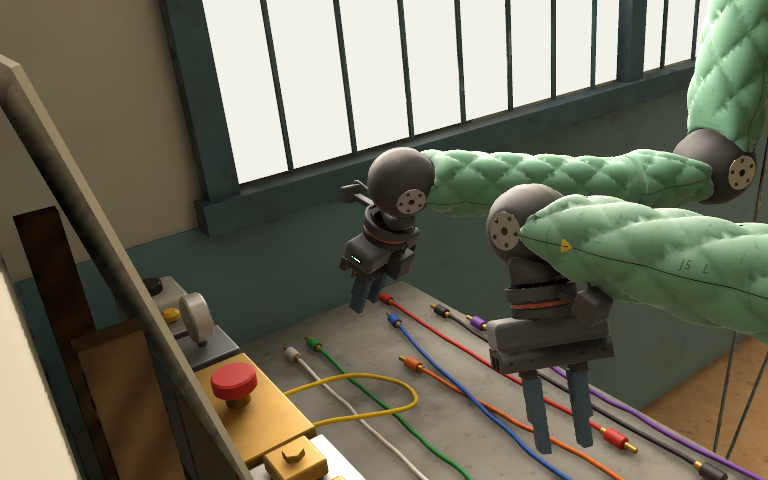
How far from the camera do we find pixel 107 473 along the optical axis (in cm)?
72.8

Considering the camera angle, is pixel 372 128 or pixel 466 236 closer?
pixel 372 128

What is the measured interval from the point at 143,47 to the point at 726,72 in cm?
80.6

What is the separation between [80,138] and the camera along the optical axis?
87.6 centimetres

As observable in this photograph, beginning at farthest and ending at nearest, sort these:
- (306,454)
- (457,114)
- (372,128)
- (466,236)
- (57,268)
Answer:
(466,236), (457,114), (372,128), (57,268), (306,454)

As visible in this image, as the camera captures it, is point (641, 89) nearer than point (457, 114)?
No

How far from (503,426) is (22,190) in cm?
68.6

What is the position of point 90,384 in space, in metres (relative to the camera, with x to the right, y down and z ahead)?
(-0.171, 0.084, 0.381)

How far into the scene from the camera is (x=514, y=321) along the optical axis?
2.055 feet

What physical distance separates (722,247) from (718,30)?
22.22 inches

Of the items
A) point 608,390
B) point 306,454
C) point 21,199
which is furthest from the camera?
point 608,390

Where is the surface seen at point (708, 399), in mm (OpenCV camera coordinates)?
(967, 476, 1944)

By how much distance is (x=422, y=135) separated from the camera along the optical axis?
120.0 centimetres

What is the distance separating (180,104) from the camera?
36.94 inches

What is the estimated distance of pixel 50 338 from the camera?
0.92 metres

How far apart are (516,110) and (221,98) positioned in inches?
24.53

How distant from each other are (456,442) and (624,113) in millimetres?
1019

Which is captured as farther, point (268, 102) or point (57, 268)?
point (268, 102)

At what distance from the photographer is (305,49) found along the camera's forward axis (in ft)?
3.34

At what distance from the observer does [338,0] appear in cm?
100.6

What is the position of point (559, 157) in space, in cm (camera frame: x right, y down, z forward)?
(23.6, -11.1, 87.7)

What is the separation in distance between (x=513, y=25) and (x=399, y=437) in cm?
82.2

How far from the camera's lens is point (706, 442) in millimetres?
1784
